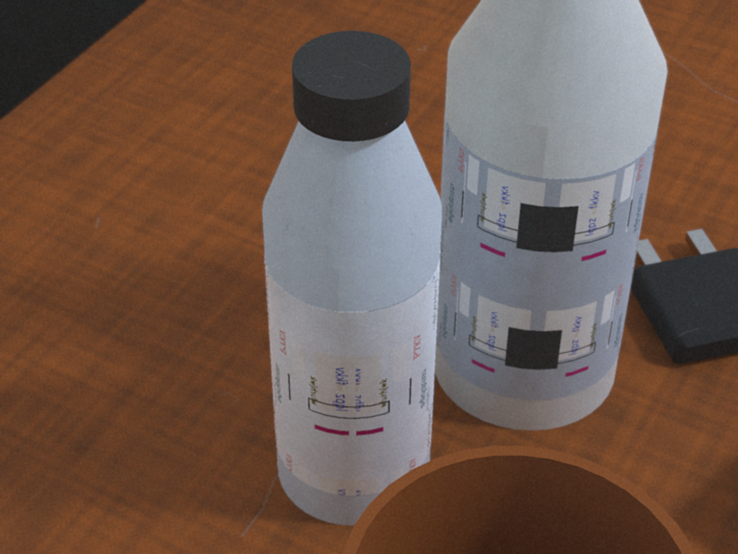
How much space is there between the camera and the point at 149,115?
0.613 meters

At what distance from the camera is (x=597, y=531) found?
1.166 ft

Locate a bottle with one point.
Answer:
[351,280]

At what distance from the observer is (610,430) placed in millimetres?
488

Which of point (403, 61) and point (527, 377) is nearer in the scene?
point (403, 61)

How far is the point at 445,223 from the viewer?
1.495 feet

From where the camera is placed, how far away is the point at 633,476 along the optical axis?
1.554 ft

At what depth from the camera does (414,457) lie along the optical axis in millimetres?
450

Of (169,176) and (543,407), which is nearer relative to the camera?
(543,407)

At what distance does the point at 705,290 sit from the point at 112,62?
0.280 m

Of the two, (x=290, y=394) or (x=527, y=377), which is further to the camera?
(x=527, y=377)

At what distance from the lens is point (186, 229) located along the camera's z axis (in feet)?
1.841

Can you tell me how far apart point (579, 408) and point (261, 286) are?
127mm

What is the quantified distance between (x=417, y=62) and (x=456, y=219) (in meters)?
0.211

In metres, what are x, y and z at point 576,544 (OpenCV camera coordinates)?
(0.051, 0.066, 0.362)

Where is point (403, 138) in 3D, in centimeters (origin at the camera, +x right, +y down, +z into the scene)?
(0.9, -3.6, 38.0)

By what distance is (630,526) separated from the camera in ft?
1.137

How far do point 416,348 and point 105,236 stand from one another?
0.186m
